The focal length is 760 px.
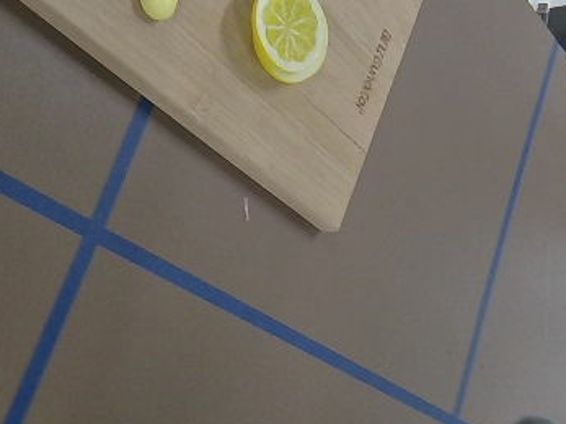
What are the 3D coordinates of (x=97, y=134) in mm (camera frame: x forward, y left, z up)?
(412, 102, 42)

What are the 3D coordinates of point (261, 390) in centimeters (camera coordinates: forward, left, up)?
(50.3, 1.4, -11.8)

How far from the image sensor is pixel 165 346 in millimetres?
447

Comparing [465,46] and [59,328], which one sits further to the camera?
[465,46]

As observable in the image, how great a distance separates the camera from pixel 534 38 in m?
0.743

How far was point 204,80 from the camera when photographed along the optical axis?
443mm

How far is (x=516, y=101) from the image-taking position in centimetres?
72.4

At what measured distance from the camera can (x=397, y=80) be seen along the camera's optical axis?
59.5cm

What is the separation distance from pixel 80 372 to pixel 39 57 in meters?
0.169

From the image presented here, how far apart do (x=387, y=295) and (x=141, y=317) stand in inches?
8.96

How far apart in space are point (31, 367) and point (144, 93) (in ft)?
0.525

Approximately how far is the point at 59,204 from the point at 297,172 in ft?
0.544

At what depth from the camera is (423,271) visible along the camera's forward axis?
626mm

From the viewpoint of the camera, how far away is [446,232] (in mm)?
647

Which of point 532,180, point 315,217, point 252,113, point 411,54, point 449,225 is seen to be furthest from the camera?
point 532,180

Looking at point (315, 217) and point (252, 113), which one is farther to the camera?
point (315, 217)

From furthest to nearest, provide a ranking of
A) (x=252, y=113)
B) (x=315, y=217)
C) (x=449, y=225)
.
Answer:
1. (x=449, y=225)
2. (x=315, y=217)
3. (x=252, y=113)

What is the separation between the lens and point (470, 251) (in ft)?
2.212

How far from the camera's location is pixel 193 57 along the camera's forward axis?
437 millimetres

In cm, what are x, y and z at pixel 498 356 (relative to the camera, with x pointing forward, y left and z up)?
(71.1, -19.9, -13.4)

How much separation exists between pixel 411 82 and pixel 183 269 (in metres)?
0.263

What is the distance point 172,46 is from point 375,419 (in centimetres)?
32.9

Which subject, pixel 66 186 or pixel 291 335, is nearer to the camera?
pixel 66 186
